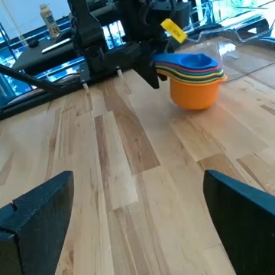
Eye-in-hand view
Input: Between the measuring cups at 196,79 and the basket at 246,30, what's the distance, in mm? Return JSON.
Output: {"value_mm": 169}
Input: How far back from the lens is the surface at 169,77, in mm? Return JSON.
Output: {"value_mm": 418}
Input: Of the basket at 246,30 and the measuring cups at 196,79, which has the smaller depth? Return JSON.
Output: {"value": "measuring cups"}
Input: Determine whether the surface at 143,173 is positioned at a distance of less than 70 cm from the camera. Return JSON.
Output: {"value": true}
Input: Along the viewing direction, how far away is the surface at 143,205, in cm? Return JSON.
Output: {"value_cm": 30.5}
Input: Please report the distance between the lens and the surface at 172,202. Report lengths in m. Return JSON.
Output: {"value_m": 0.295}
